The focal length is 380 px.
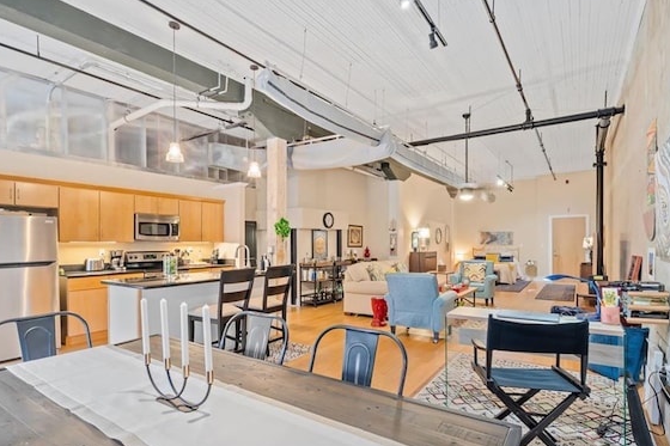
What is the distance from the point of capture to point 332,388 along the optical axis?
5.21 ft

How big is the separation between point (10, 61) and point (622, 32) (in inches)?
280

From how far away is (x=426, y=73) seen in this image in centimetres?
483

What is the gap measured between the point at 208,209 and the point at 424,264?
648 centimetres

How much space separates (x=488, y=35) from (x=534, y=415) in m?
3.56

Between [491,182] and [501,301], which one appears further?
[491,182]

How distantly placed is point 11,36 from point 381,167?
20.2ft

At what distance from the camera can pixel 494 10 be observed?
3.56 m

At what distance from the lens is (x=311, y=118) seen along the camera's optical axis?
429 centimetres

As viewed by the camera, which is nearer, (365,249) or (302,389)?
(302,389)

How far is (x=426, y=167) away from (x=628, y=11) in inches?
160

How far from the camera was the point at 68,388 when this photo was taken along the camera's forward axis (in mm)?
1559

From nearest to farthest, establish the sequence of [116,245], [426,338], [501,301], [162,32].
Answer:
[162,32], [426,338], [116,245], [501,301]

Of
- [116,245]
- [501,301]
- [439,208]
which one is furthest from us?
[439,208]

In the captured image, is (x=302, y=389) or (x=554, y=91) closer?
(x=302, y=389)

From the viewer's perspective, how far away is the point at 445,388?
326cm

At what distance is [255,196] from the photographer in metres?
8.70

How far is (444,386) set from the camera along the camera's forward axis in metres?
3.39

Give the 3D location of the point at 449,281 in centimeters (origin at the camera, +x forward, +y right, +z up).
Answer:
(789, 237, -122)

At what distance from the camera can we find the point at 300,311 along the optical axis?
23.4 feet

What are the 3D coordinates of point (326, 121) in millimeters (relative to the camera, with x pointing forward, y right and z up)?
(4470, -105, 1187)

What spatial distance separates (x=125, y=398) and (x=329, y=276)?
6.95 m

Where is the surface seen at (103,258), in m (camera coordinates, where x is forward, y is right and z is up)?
(5.82, -3.56, -0.55)
